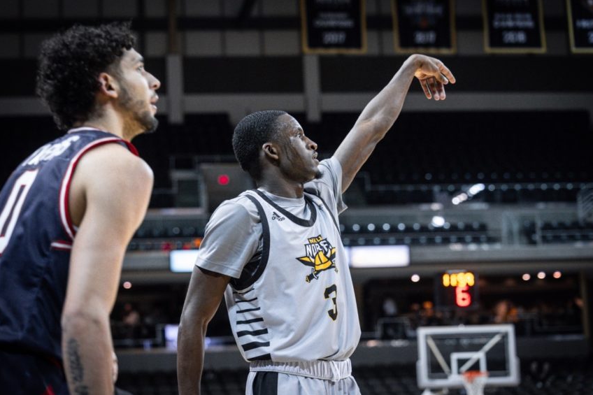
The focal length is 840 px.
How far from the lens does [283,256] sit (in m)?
2.89

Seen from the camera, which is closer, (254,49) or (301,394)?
(301,394)

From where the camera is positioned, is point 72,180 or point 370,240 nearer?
point 72,180

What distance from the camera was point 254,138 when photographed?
10.3 ft

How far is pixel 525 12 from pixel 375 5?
8.89 metres

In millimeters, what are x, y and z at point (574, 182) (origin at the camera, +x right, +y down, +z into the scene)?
(6684, -353, 20065)

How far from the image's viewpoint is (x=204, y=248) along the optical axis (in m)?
2.88

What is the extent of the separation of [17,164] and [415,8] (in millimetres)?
9667

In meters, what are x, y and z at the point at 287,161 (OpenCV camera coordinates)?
(-0.03, -0.13, 3.08)

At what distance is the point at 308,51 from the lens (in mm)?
13102

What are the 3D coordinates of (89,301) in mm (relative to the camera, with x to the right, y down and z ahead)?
(-440, 222, 1782)

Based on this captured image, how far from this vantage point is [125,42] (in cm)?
219

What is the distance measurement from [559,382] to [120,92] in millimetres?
15975

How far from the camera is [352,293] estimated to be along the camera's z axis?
3.06 meters

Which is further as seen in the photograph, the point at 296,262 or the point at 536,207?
the point at 536,207

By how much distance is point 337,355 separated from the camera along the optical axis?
9.47ft

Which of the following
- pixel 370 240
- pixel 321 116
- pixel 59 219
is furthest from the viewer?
pixel 321 116

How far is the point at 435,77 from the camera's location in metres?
3.68

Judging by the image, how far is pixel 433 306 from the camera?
2285cm

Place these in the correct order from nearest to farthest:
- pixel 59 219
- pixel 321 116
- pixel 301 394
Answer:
pixel 59 219, pixel 301 394, pixel 321 116

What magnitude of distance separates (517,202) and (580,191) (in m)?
1.54

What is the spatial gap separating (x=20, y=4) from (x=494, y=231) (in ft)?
41.8

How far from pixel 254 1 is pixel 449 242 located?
7.45 m
